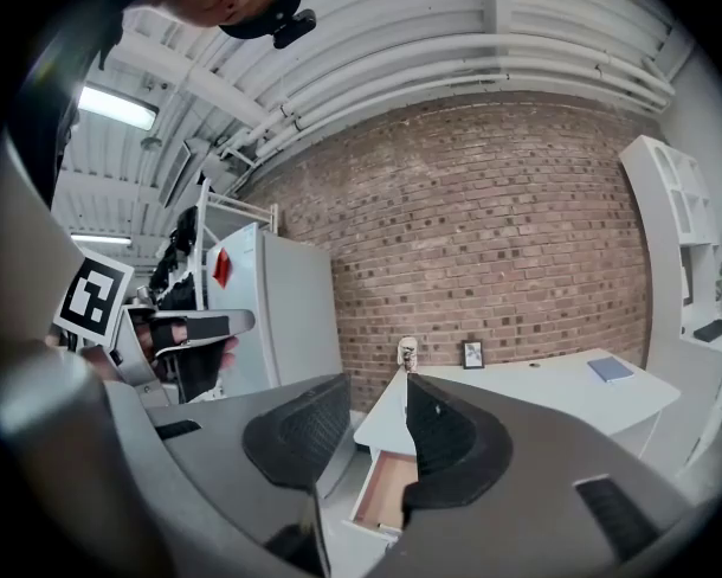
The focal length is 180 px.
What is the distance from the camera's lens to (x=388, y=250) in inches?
39.58

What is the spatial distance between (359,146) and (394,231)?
72.9cm

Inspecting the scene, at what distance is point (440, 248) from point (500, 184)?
50.1 centimetres

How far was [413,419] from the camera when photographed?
0.092 meters

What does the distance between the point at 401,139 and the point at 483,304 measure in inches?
44.75

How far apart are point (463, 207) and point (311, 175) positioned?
1.134 m

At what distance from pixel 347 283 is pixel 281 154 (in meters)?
1.479

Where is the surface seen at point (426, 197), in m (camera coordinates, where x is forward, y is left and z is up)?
(0.899, -0.364, 0.519)

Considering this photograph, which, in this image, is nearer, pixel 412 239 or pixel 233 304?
pixel 233 304

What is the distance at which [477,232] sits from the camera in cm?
79.0

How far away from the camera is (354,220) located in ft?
3.603

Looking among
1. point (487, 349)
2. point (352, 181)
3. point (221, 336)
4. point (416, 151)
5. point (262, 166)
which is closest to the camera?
point (221, 336)

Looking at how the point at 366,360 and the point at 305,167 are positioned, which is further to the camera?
the point at 305,167

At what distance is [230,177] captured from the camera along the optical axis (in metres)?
1.464

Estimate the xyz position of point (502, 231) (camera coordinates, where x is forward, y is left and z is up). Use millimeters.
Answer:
(732, -718, 297)

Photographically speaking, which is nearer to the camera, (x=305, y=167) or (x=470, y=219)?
(x=470, y=219)

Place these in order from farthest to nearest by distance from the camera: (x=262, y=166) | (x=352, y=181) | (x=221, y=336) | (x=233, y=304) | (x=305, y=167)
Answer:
(x=262, y=166)
(x=305, y=167)
(x=352, y=181)
(x=233, y=304)
(x=221, y=336)

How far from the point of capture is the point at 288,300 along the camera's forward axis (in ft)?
2.511

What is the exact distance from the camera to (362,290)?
1.082 meters

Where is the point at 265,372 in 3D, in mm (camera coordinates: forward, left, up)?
(611, 368, -317)

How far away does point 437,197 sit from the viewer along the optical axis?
2.865ft

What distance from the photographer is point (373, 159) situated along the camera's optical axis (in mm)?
1035

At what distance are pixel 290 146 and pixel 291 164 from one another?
0.230m
